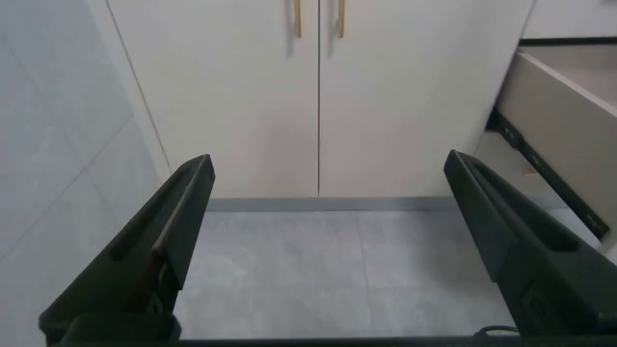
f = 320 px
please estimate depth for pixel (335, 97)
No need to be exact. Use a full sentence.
The image puts pixel (335, 97) at a depth of 720mm.
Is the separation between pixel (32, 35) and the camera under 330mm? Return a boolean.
false
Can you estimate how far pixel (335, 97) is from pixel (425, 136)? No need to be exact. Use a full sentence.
Pixel (425, 136) and pixel (335, 97) are 252mm apart.
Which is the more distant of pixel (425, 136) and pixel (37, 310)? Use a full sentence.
Checking pixel (425, 136) against pixel (37, 310), the farther from the camera turns out to be pixel (425, 136).
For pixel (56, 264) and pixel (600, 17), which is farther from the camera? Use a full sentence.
Between pixel (56, 264) and pixel (600, 17), the object deeper in the scene is pixel (600, 17).
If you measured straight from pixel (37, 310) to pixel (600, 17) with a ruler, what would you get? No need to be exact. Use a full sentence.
The distance separating pixel (37, 310) and pixel (600, 17) is roughly 1124mm.
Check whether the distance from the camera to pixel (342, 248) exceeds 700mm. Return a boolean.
true
